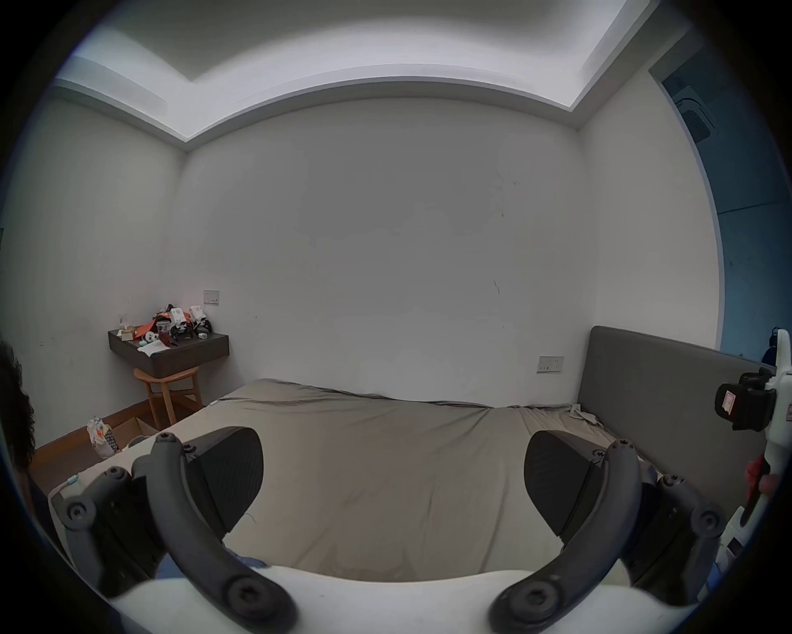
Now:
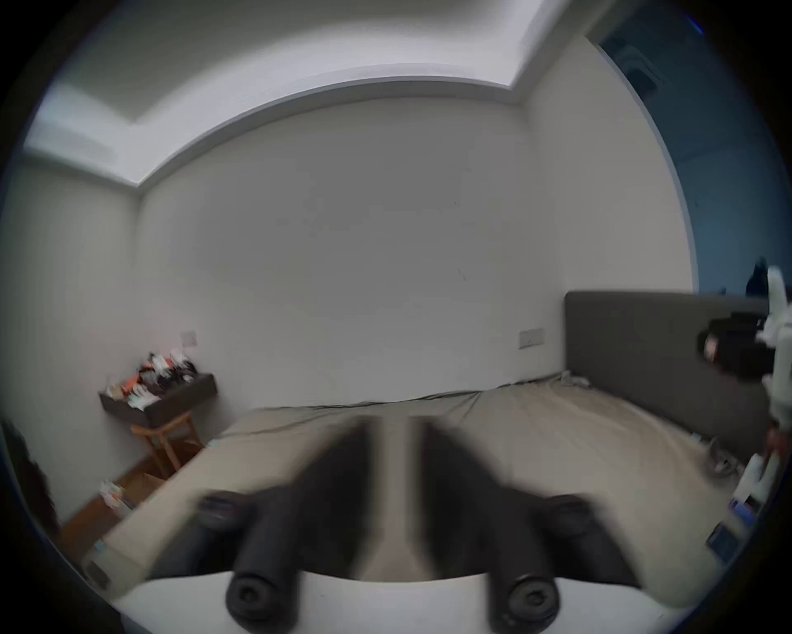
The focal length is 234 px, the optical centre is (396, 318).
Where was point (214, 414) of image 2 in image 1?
[221, 375]
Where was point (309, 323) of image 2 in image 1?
[335, 306]
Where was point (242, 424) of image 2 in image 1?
[247, 391]
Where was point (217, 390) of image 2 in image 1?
[229, 353]
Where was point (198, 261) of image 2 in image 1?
[236, 223]
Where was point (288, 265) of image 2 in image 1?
[326, 245]
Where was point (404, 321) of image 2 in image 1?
[431, 323]
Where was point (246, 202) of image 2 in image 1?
[295, 174]
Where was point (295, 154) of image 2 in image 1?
[352, 138]
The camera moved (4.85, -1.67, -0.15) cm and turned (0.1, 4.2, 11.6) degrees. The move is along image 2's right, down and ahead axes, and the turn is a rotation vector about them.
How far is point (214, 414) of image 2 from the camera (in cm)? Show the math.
Match in image 1: (221, 375)
Lens distortion: too large to triangulate
Depth by eye: about 125.4 cm
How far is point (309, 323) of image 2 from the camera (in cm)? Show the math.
Match in image 1: (335, 306)
Lens distortion: small
Without the rotation = (335, 306) rotated by (-0.1, -4.2, -11.6) degrees = (315, 321)
Disparity in x = 315 - 309 = 6 px, too small to triangulate
Depth by eye: about 118.3 cm
